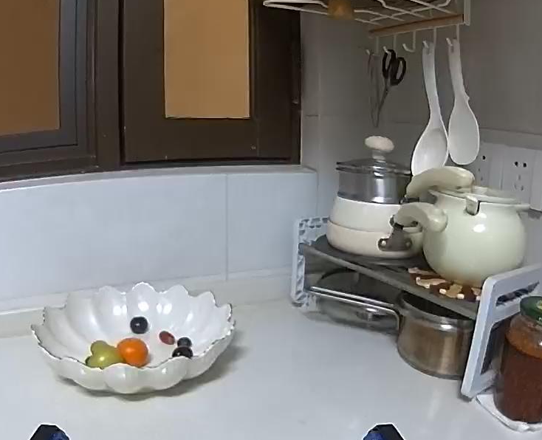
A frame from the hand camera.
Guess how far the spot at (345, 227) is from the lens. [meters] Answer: 0.724 m from the camera.
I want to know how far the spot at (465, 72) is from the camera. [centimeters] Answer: Somewhere near 70.5 cm.
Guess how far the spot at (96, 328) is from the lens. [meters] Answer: Close to 0.656 m.
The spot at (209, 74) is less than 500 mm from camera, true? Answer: No
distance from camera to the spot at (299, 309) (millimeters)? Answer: The camera is 831 mm from the spot at (299, 309).
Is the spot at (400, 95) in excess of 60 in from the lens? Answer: No
